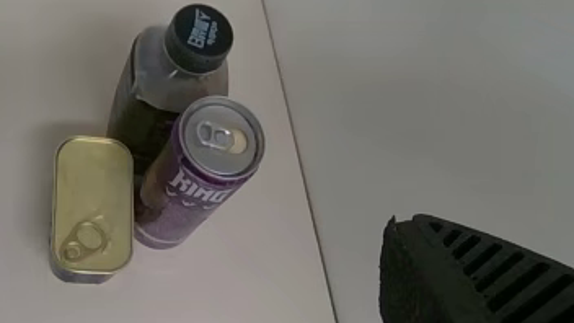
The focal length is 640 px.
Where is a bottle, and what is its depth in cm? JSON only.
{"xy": [178, 61], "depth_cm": 39.1}
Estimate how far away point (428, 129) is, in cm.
43.1
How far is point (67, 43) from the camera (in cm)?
54.4
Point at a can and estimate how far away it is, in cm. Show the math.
Pixel: (211, 155)
Edges: (162, 152), (226, 200)
Size in pixels = √((226 − 162)² + (200 − 152)²) = 80 px
True size ≈ 4.9 cm
Distance from the camera = focal length × true size ÷ size in pixels = 640 × 4.9 ÷ 80 = 39.2 cm
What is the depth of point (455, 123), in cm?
40.7
